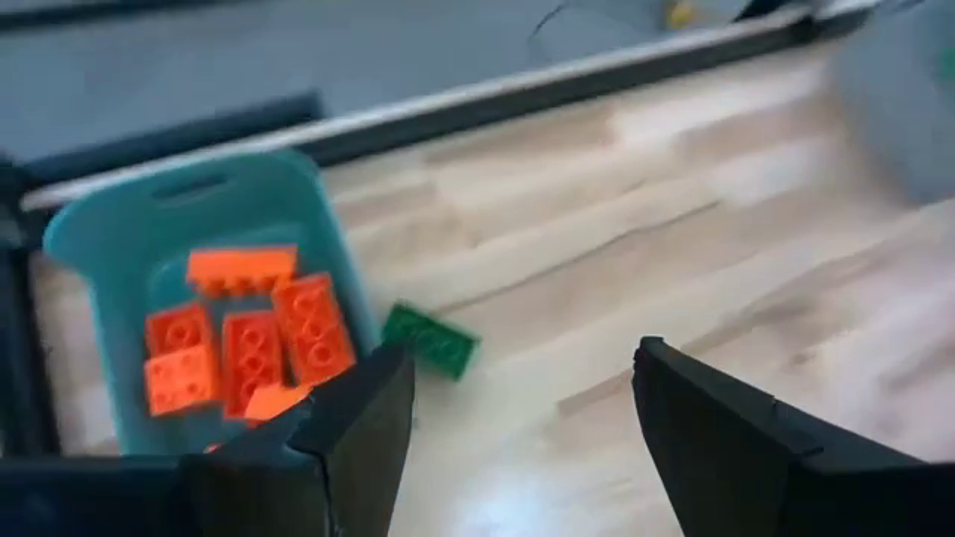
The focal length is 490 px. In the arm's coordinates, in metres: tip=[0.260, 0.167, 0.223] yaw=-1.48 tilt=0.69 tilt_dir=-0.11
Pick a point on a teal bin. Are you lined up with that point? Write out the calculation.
Teal bin: pixel (136, 240)
Where the gripper would land if lowered straight down: (440, 411)
Gap right in the image ≈ -0.197 m
Gap up in the image ≈ 0.099 m
Image right, in the arm's axes = (cos(yaw), sin(yaw)) = (cos(-1.48), sin(-1.48)) = (0.091, -0.996)
Image up, in the arm's axes = (-sin(yaw), cos(yaw)) = (0.996, 0.091)
Move = gap right × image right + gap up × image up = -0.197 × (0.091, -0.996) + 0.099 × (0.996, 0.091) = (0.081, 0.205) m
New position = tip + move = (0.260, 0.167) + (0.081, 0.205) = (0.341, 0.372) m
Length of the move = √(0.081² + 0.205²) = 0.220 m
Lined up (within 0.02 m)? 0.220 ≥ 0.02, so no
